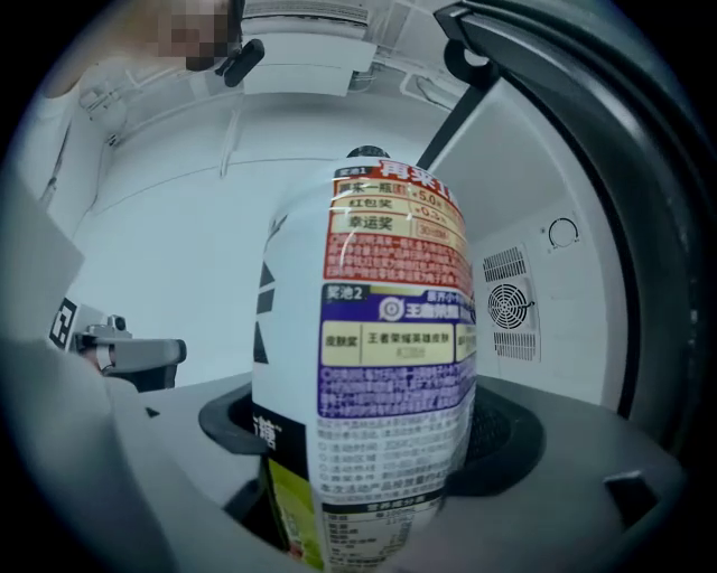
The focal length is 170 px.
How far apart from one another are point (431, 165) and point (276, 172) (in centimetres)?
117.2

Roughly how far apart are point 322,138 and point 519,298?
153.1 centimetres

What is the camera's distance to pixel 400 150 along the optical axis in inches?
47.71

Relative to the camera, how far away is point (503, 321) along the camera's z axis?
0.819 feet

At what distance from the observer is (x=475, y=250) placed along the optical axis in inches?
12.11

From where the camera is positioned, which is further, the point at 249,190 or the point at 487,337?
the point at 249,190

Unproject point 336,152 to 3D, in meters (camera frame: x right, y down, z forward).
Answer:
(-0.181, -0.986, 1.043)

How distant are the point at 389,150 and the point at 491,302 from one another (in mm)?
1477

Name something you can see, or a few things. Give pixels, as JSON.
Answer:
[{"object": "bottle", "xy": [374, 392]}]

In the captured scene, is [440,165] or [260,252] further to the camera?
[260,252]

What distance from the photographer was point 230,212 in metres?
0.800

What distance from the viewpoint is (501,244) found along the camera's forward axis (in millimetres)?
248

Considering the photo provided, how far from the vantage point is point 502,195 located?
152 mm

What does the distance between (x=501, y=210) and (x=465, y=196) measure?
0.266 ft

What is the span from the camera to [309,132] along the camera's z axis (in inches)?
40.07

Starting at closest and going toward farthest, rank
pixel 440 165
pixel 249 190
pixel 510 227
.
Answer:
1. pixel 440 165
2. pixel 510 227
3. pixel 249 190

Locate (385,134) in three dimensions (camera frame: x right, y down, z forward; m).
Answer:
(0.221, -1.370, 1.209)

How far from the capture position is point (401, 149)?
3.998 feet
